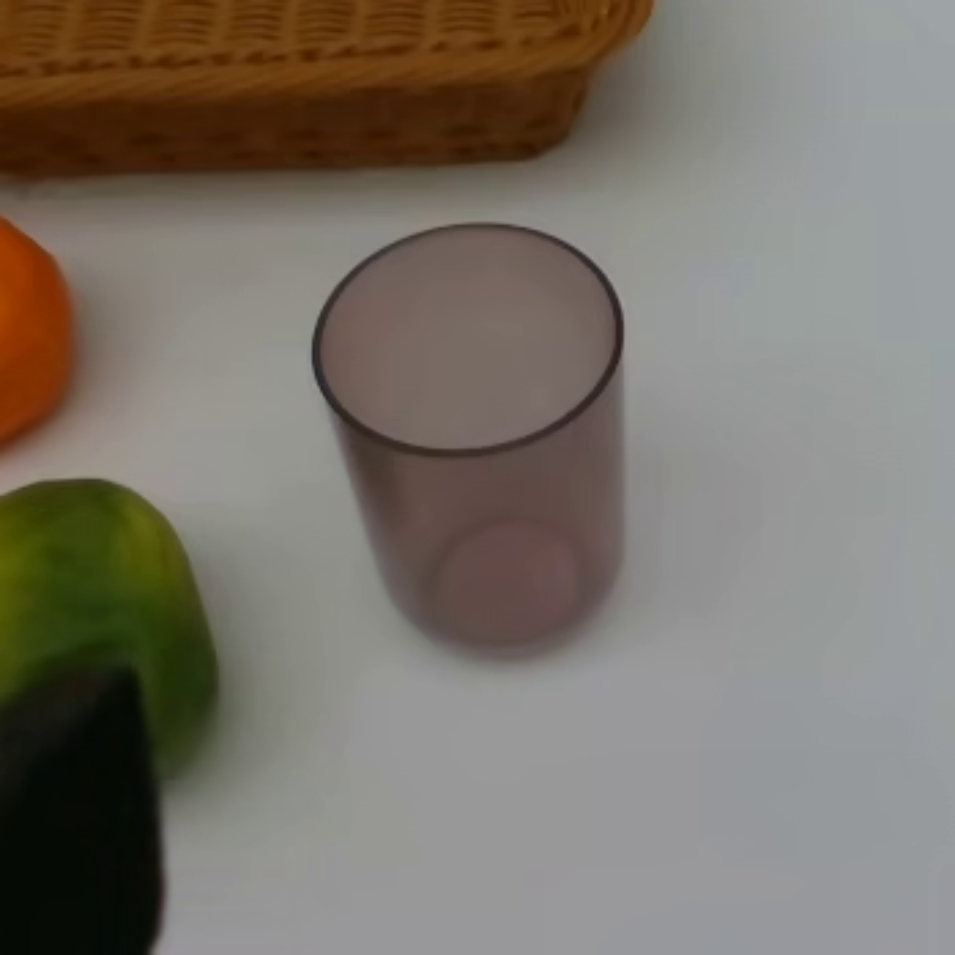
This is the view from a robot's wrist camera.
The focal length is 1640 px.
Prompt: How much reach is still needed along the approach axis to get level with the translucent purple cup? Answer in metres. Tell me briefly.
Response: 0.274 metres or so.

Prompt: Give the horizontal offset in the image from the fingertips to the translucent purple cup. Answer in metres. Tell me briefly.
Response: About 0.060 metres left, I think.

